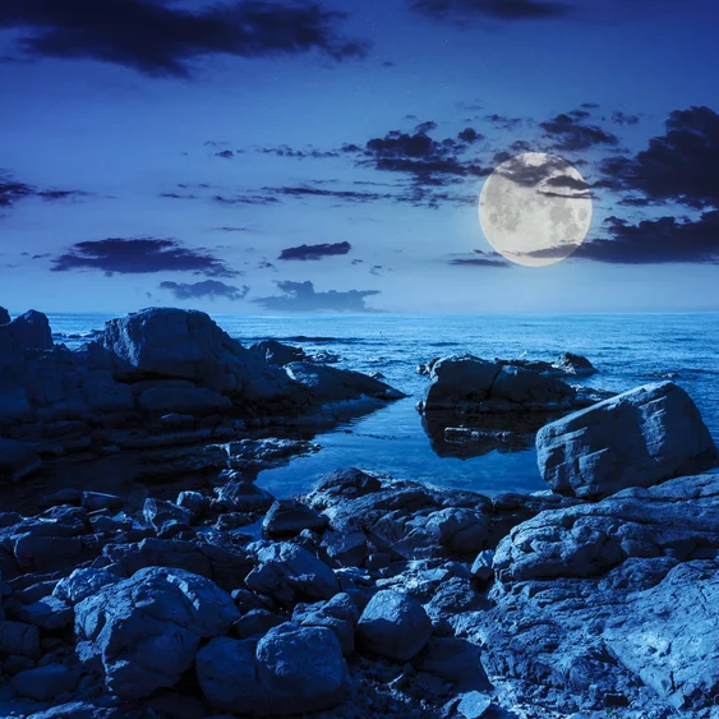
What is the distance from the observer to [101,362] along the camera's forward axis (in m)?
29.4

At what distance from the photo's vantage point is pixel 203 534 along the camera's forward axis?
13979 millimetres

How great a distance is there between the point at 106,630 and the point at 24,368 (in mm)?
22232

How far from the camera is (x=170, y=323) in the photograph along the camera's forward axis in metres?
30.6

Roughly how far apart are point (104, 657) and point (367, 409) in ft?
86.6

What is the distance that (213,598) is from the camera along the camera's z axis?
790 cm

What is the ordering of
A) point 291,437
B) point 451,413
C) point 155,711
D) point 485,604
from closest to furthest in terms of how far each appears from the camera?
point 155,711 < point 485,604 < point 291,437 < point 451,413

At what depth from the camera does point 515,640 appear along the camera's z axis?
8.04m

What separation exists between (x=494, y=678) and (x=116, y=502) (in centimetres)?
1173

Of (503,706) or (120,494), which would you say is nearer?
(503,706)

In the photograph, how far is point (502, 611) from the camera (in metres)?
8.88

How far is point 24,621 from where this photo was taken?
327 inches

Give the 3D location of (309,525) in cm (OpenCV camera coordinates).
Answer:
(-110, 367, 1442)

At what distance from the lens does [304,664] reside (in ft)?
22.7

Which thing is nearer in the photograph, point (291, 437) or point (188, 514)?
point (188, 514)

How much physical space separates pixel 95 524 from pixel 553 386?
2597cm

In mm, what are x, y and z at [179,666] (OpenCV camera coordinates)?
(-1943, 3308, 7049)

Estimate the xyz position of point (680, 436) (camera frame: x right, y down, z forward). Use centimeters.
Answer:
(738, 177, 1510)

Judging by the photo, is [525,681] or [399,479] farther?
[399,479]

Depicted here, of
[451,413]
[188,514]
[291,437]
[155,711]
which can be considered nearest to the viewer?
[155,711]

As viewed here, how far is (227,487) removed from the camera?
56.3ft

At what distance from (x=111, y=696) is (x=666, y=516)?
27.4 ft

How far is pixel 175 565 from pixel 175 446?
14.7m
